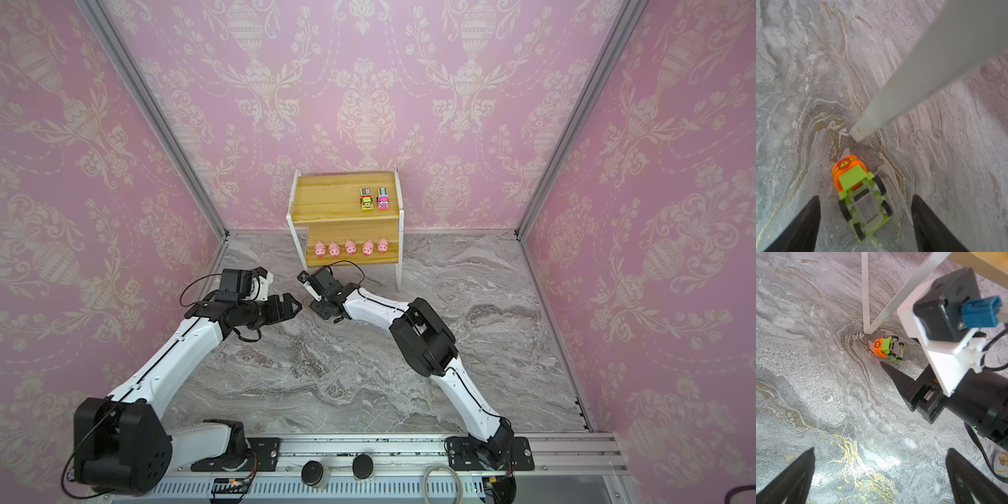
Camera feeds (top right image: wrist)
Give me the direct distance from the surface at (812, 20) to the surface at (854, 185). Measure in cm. Roughly 16 cm
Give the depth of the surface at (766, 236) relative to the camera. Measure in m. Roughly 0.09 m
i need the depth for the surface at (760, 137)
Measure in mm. Roughly 103 mm
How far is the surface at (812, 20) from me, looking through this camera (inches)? Roughly 5 in
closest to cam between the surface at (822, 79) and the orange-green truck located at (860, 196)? The orange-green truck located at (860, 196)
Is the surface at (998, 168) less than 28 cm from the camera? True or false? True
